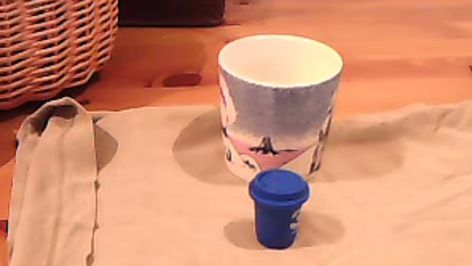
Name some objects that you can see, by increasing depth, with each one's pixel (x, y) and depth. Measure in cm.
- blue plastic container: [278, 195]; 41.1 cm
- blue patterned cup: [278, 93]; 44.6 cm

